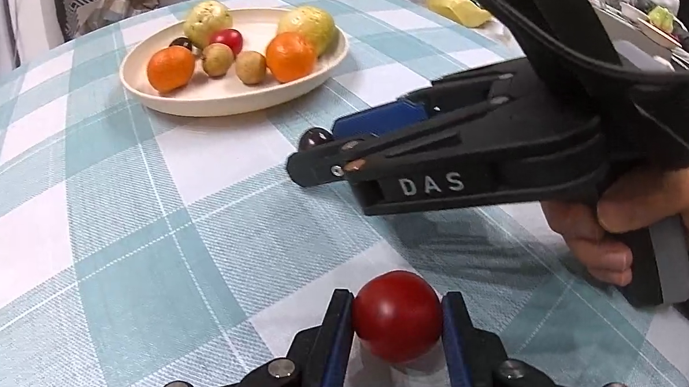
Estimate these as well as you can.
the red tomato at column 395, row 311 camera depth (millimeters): 116
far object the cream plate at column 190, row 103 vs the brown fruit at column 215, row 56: brown fruit
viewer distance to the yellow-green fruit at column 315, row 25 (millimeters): 301
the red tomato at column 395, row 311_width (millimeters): 31
